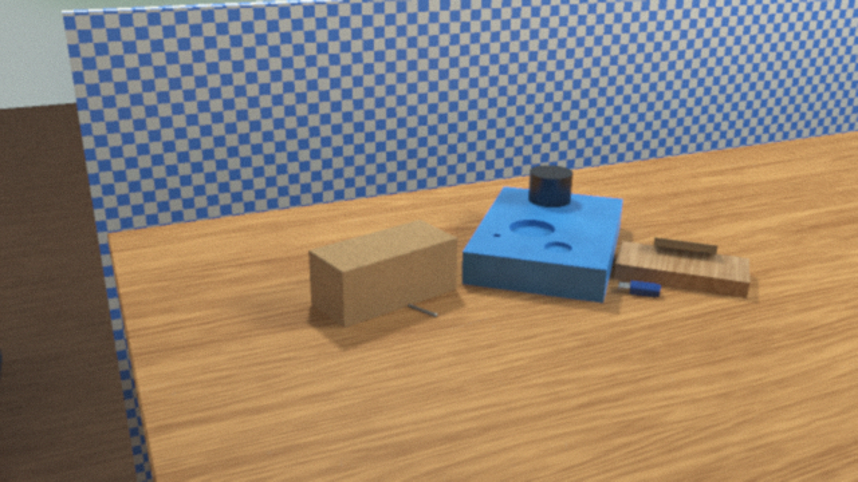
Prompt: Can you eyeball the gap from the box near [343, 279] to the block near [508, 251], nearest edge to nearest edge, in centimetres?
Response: 1.4

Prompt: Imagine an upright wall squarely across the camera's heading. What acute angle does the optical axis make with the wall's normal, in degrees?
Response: 23

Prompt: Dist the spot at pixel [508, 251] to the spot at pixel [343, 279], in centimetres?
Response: 19.3

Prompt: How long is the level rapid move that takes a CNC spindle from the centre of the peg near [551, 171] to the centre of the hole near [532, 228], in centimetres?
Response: 9.6

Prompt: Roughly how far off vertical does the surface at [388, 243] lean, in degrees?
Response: 90

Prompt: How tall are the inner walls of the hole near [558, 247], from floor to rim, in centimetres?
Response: 0.5

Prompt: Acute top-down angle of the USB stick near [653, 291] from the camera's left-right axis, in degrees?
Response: 15

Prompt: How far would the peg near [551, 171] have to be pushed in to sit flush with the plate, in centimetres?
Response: 3.6

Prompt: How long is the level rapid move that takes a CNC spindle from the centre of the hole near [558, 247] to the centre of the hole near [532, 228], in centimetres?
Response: 5.7

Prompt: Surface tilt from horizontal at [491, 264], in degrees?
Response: 90

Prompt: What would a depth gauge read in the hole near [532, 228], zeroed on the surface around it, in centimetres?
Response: 0.8

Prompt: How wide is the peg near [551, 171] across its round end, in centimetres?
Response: 5.2

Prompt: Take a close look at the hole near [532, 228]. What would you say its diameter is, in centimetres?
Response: 5.2

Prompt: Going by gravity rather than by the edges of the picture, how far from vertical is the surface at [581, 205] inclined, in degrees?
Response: 90

